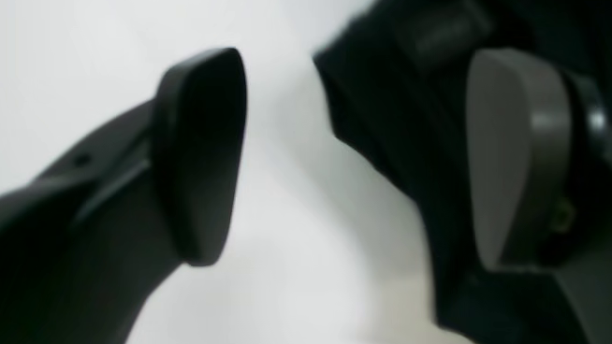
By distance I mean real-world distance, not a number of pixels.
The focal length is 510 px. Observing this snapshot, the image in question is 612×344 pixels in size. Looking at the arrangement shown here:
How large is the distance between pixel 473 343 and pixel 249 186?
12.7cm

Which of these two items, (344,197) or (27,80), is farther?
(27,80)

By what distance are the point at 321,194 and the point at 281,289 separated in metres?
0.049

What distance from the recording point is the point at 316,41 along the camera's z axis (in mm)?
251

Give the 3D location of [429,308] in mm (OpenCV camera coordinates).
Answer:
(54, 59, 223)

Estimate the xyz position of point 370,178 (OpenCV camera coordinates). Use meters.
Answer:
(0.031, 0.002, 0.237)

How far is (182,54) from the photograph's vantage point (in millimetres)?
285

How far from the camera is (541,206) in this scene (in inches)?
3.19

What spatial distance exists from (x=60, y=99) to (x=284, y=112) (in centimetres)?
15.1

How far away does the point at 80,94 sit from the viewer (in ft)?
1.034

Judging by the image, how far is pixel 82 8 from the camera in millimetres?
319

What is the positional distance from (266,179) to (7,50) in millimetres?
206

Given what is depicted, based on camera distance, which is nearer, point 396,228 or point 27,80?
point 396,228

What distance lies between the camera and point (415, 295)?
226 millimetres

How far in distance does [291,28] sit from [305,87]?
3.3 cm

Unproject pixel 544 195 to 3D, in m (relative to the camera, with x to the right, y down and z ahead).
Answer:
(0.039, 0.004, 0.080)

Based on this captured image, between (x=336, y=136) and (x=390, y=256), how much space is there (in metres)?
0.060

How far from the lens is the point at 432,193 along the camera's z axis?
187 mm

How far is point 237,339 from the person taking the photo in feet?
0.856

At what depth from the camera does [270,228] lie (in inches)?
10.11
